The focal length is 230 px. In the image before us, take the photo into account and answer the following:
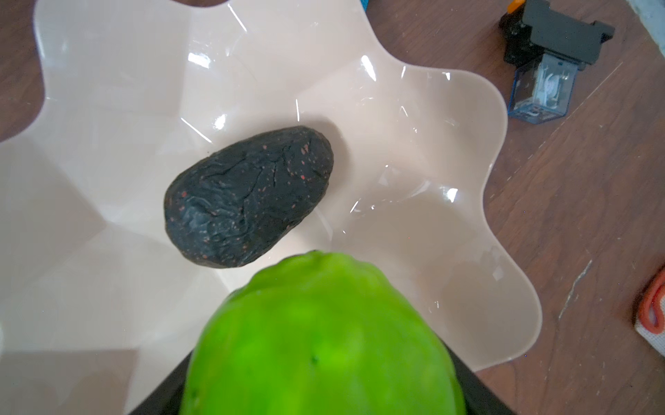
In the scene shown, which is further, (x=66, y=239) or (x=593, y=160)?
(x=593, y=160)

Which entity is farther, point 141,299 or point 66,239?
point 141,299

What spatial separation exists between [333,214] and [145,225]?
0.11 meters

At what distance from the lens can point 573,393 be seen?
0.19 m

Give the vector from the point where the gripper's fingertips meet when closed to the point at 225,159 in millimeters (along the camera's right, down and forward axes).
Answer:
(-42, -69, 14)

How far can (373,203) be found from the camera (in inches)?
5.99

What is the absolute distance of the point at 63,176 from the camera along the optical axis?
111mm

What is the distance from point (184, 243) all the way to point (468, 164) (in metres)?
0.14

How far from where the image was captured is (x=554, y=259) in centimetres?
18.5

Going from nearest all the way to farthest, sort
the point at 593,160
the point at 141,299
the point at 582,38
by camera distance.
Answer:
1. the point at 141,299
2. the point at 582,38
3. the point at 593,160

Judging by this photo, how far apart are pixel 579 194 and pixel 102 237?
0.33 m

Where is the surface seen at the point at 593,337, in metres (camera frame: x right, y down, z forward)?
(0.221, 0.102, 0.189)

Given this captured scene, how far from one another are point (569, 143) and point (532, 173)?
40mm

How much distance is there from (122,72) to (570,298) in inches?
13.13

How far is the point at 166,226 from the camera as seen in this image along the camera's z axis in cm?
10.4

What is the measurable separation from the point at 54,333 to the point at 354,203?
0.16 m

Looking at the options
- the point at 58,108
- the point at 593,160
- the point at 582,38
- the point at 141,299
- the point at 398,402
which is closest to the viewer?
the point at 398,402

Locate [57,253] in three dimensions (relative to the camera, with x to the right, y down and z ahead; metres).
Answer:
(-0.124, 0.023, 0.110)

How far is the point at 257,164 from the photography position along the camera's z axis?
0.11 m

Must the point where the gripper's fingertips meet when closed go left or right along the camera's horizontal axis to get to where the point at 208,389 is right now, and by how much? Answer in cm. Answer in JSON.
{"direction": "left", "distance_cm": 2.4}

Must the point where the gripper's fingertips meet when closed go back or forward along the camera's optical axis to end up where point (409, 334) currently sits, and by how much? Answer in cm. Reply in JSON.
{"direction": "back", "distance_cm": 3.4}

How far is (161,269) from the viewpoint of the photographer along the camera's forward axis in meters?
0.14

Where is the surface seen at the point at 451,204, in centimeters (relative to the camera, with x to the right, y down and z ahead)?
(7.5, 0.1, 13.3)

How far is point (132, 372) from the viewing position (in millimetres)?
122

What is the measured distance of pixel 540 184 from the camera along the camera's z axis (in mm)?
184

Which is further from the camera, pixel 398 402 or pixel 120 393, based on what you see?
pixel 120 393

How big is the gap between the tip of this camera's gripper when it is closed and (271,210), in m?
0.05
